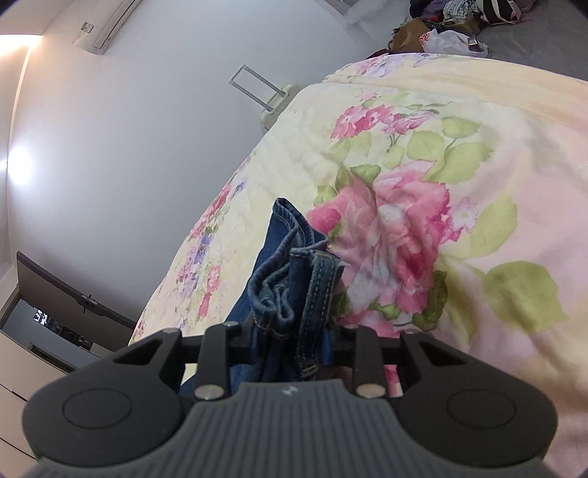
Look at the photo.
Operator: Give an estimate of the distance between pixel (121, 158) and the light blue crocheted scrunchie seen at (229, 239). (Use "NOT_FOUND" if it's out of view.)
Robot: NOT_FOUND
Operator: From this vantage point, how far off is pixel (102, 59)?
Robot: About 134.6 centimetres.
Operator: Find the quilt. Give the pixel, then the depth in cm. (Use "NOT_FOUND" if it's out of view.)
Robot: (459, 228), 15.4 centimetres
